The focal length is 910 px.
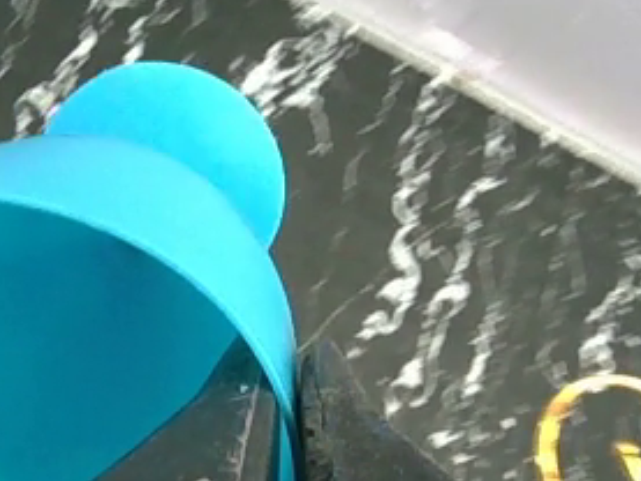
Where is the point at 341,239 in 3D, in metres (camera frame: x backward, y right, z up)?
(-0.652, 0.015, 0.001)

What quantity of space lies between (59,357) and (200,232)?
0.061 meters

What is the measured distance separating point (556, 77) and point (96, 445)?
65.2 cm

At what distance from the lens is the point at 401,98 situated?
28.36 inches

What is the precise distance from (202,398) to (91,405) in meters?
0.072

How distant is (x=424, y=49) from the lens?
0.746m

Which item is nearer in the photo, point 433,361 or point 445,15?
point 433,361

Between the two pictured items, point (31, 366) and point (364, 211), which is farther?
point (364, 211)

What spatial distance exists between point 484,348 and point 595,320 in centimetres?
10.7

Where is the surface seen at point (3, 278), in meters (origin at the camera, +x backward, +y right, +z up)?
(-0.168, -0.059, -0.007)

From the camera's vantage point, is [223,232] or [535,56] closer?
[223,232]

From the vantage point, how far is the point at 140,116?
258mm

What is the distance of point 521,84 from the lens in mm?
760

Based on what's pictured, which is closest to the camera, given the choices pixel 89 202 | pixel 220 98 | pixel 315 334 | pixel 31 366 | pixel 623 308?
pixel 89 202

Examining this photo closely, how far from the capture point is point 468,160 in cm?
72.2

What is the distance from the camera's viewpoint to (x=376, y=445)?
0.095 meters

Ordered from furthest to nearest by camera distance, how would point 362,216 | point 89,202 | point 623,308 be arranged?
point 623,308, point 362,216, point 89,202

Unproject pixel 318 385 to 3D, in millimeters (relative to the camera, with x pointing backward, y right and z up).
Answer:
(-115, 0, -18)

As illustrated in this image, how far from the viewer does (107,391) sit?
0.176 metres

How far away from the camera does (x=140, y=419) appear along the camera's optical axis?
176mm

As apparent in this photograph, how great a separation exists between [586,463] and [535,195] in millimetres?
213

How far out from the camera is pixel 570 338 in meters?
0.693

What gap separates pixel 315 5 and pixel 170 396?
590 millimetres
